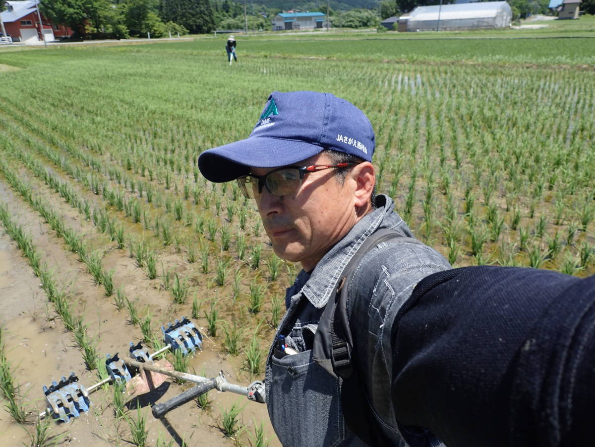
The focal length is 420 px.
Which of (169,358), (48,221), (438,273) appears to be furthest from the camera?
(48,221)

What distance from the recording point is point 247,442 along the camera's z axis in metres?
2.09

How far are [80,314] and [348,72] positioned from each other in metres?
14.4

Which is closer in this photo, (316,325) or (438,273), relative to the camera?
(438,273)

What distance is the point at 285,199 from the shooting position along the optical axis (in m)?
1.27

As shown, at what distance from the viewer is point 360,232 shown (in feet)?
3.68

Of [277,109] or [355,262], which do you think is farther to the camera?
[277,109]

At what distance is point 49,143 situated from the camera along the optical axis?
739 centimetres

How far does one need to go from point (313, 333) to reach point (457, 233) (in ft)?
10.0

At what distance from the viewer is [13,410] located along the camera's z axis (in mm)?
2150

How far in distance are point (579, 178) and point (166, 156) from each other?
5373mm

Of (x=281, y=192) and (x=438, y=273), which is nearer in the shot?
(x=438, y=273)

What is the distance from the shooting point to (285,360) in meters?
1.07

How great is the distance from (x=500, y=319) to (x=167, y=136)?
25.4 ft

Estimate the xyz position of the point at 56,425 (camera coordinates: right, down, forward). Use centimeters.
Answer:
(-125, 104, 217)

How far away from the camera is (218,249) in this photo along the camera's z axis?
3896 mm

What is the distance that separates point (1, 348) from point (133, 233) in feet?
5.54

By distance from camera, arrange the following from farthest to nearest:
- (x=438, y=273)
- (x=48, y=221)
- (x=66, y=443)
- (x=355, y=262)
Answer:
(x=48, y=221) > (x=66, y=443) > (x=355, y=262) > (x=438, y=273)

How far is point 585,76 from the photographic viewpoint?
41.2 ft

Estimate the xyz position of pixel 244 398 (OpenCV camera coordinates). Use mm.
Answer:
(-297, 981, 2357)

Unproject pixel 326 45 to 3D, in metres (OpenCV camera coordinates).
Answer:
(2.08, -12.98, 30.59)

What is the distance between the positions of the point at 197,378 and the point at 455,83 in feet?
40.9

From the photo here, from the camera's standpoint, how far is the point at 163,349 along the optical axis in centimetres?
247
